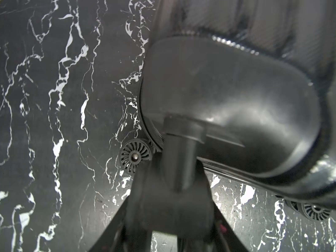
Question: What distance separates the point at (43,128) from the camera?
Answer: 0.231 meters or so.

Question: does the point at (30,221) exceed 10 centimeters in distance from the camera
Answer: Yes

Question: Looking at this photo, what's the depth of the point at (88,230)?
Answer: The camera is 0.231 meters from the point at (88,230).

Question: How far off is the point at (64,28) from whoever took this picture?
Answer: Looks like 0.244 meters.

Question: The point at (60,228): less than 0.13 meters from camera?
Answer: No

